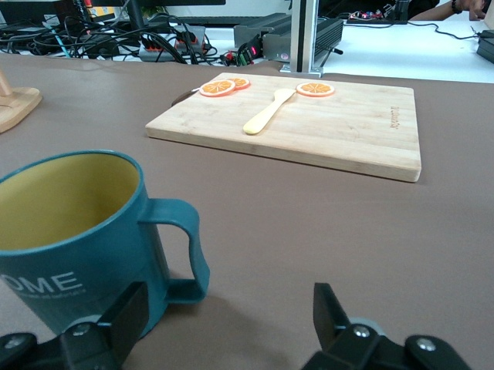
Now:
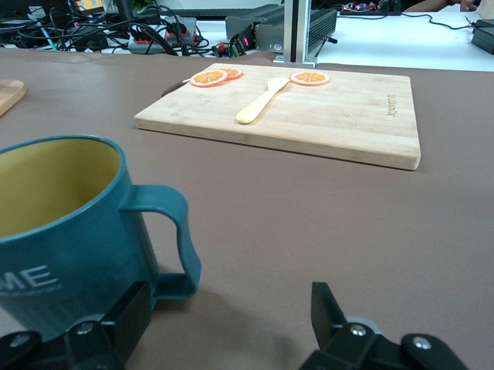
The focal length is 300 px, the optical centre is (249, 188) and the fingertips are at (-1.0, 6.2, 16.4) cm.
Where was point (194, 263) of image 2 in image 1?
[203, 270]
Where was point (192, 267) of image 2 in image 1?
[202, 274]
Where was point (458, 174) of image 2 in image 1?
[457, 187]
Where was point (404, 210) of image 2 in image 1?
[404, 222]
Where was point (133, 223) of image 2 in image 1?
[149, 233]
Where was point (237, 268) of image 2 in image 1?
[243, 275]
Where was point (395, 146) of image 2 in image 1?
[397, 158]
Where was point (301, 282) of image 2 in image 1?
[303, 289]
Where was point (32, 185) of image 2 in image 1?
[56, 196]
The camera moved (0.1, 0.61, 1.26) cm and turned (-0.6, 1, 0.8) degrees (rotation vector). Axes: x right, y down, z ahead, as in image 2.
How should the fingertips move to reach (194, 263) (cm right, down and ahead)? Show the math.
In image 1: (203, 270)
Lens distortion: small
With the camera's turn undone = (203, 270) rotated by (0.6, -1, -0.8) degrees = (199, 268)
Disparity in x = 199 - 194 = 5 px, too small to triangulate
Estimated depth ~ 17.2 cm
Right of the camera = (x - centre x) * depth / focal length = (194 - 249) * 17.2 / 300 = -3.2 cm
Down from the camera = (y - centre y) * depth / focal length = (263 - 188) * 17.2 / 300 = 4.3 cm
Offset = (right, down, depth) - fingertips = (-3.2, 4.3, 17.2) - (-1.0, 6.2, 16.4) = (-2.2, -1.9, 0.8) cm
Would closing now pinch that exact spot? no
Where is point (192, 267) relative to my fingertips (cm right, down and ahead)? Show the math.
In image 1: (202, 274)
Lens distortion: small
With the camera's turn undone = (202, 274) rotated by (0.6, -1, -0.8) degrees = (198, 272)
Disparity in x = 198 - 192 = 6 px, too small to triangulate
Estimated depth ~ 16.9 cm
Right of the camera = (x - centre x) * depth / focal length = (192 - 249) * 16.9 / 300 = -3.2 cm
Down from the camera = (y - centre y) * depth / focal length = (267 - 188) * 16.9 / 300 = 4.5 cm
Offset = (right, down, depth) - fingertips = (-3.2, 4.5, 16.9) - (-1.0, 6.2, 16.4) = (-2.2, -1.7, 0.5) cm
Would closing now pinch that exact spot? maybe
